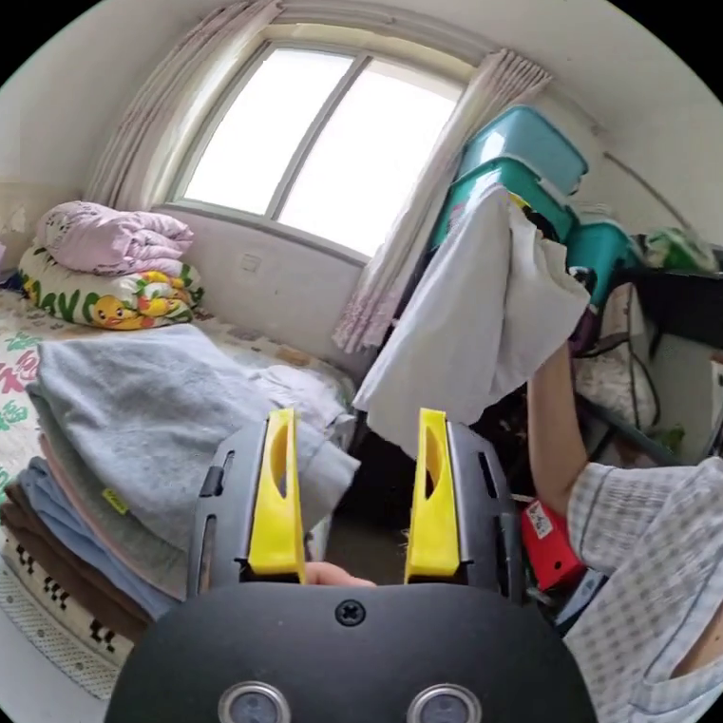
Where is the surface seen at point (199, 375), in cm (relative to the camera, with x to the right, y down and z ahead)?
(-22.7, 1.4, 33.6)

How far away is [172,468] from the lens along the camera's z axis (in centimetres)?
21.7

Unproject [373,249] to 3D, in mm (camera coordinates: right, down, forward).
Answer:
(75, -686, 1577)

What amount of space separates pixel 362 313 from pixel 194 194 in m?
1.59

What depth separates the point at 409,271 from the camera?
1.24 meters

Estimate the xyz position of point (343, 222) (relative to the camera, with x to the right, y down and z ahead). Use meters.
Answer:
(-0.110, -0.874, 1.579)

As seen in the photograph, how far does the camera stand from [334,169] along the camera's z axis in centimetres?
151.2

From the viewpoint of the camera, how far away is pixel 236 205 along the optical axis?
1569 millimetres

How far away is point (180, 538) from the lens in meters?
0.18

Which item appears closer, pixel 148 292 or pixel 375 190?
pixel 148 292

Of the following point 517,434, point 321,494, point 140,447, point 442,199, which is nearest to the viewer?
point 140,447

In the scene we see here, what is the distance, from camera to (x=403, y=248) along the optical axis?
124.6 centimetres

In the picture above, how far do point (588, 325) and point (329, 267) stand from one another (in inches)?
49.76

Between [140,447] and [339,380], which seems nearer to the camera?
[140,447]

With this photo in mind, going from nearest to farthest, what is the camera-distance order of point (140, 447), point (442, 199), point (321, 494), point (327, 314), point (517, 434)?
point (140, 447)
point (321, 494)
point (517, 434)
point (442, 199)
point (327, 314)

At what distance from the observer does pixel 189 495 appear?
8.08 inches

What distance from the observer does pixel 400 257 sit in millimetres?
1260

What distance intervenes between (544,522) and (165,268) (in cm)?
180.2

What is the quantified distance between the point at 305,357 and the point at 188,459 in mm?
1258

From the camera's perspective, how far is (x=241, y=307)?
1.50 meters

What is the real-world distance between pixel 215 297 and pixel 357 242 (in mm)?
925

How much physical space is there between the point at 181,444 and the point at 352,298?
1.26 metres

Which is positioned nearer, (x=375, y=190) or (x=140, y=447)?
(x=140, y=447)
